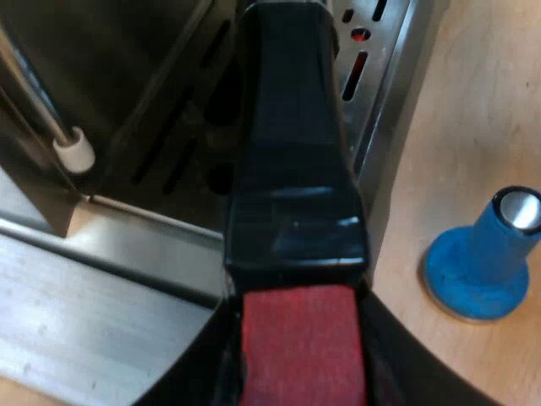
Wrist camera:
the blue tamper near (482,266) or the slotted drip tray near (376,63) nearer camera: The blue tamper.
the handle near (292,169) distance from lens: 98 mm.
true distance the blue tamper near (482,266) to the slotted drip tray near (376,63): 119 mm.
